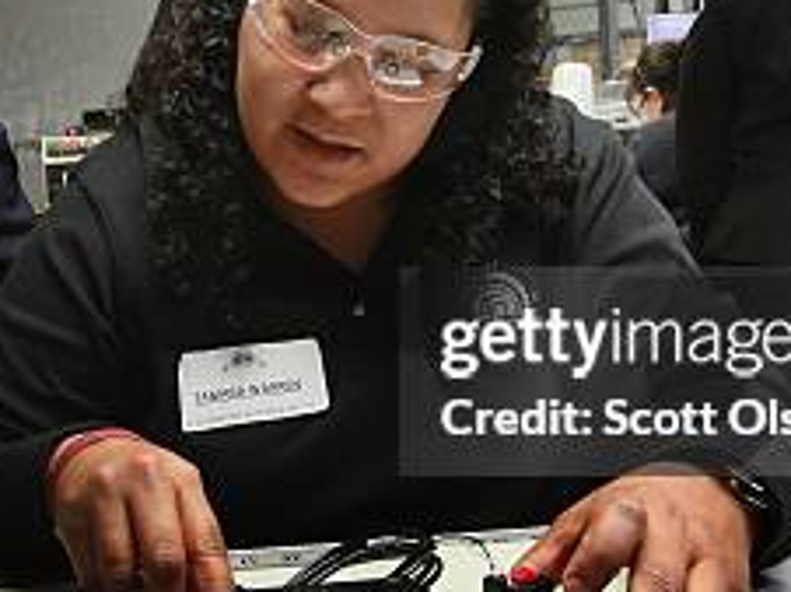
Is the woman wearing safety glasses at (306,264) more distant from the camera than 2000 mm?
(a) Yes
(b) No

b

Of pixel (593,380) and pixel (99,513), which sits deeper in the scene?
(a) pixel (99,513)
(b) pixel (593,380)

b

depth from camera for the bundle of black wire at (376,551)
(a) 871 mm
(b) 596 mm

a

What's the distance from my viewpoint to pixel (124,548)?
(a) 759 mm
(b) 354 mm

a

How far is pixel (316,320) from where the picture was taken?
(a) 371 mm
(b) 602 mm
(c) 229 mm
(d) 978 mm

d

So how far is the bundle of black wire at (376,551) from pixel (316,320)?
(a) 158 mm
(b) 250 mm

a

